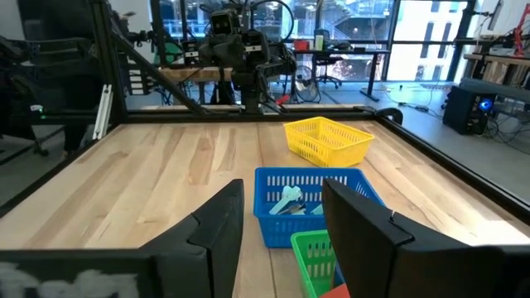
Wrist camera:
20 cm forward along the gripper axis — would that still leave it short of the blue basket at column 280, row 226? No.
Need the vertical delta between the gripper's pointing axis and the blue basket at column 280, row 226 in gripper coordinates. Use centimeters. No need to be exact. 13 down
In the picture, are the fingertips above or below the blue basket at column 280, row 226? Above.
